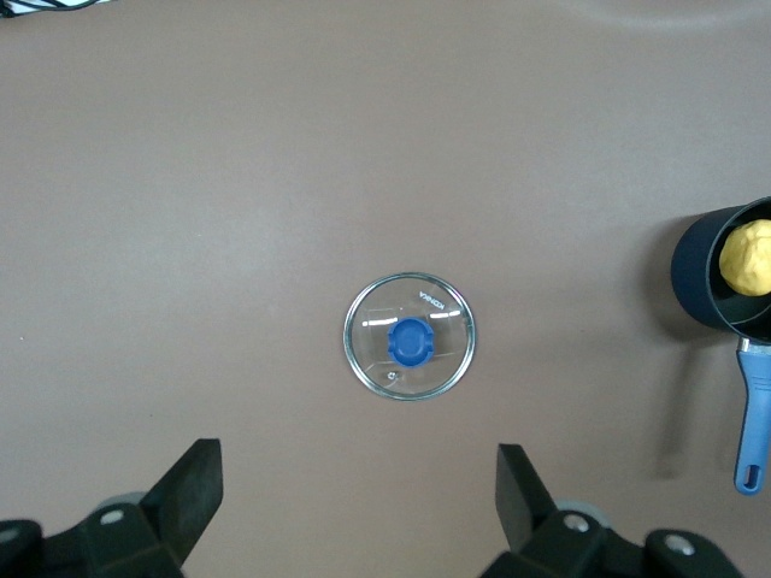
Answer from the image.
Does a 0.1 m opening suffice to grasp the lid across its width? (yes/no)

No

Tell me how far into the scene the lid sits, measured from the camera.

Around 0.57 m

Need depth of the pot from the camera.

Around 0.52 m

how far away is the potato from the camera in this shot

Around 0.51 m

